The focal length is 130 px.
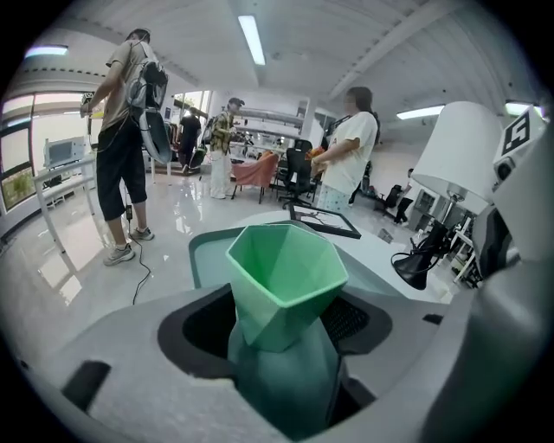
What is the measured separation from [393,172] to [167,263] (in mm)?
6104

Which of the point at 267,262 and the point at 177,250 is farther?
the point at 177,250

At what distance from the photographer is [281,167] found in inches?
111.78

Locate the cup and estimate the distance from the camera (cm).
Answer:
(286, 277), 10.1 cm

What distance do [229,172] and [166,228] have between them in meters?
1.346

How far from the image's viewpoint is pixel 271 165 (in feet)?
6.619

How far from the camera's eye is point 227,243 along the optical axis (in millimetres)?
213

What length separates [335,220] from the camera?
1.284 feet

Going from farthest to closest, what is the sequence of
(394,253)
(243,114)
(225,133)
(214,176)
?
1. (243,114)
2. (214,176)
3. (225,133)
4. (394,253)

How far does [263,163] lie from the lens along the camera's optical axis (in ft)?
6.278

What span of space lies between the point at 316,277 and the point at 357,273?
0.168m

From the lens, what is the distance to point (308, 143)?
173.0 centimetres

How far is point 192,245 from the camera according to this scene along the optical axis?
0.177 metres

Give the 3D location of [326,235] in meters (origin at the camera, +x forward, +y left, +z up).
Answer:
(0.311, -0.123, -0.036)

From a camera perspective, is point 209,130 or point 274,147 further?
point 274,147

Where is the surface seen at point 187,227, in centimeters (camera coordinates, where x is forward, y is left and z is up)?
(126.4, 97.7, -6.4)

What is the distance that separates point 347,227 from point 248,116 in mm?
3815

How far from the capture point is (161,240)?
987 millimetres
